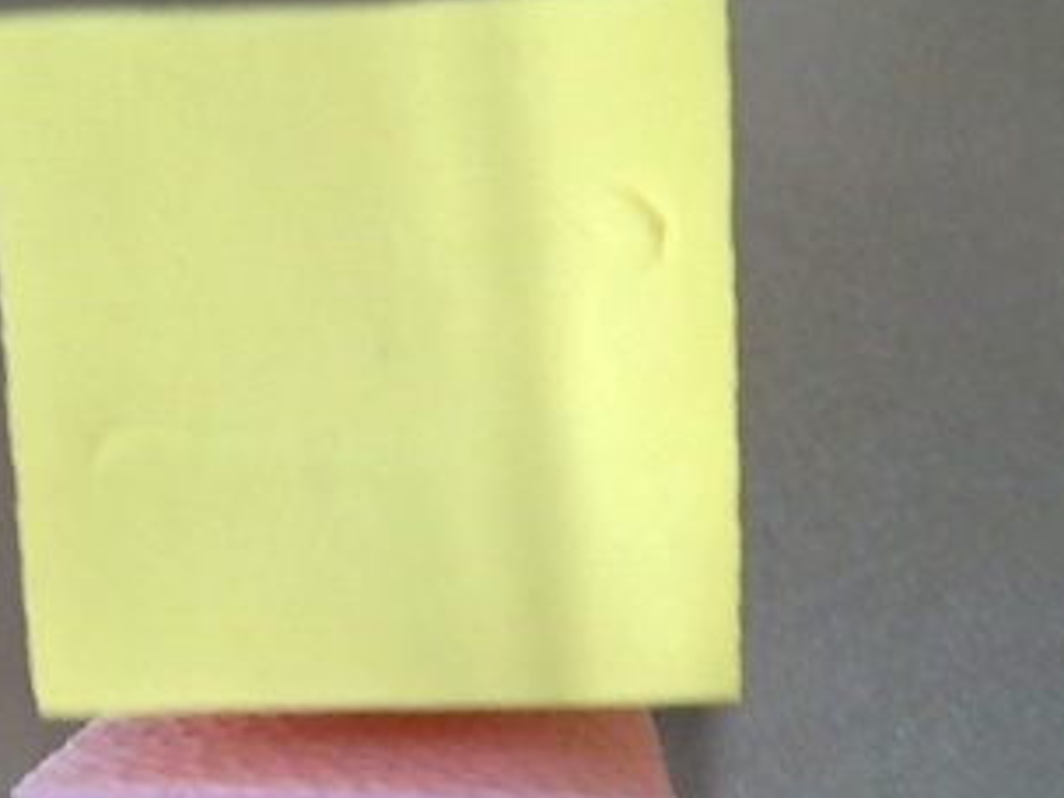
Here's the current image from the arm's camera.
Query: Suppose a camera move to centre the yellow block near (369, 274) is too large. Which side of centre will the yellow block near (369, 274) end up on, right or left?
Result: right
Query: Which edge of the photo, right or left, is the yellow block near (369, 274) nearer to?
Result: left
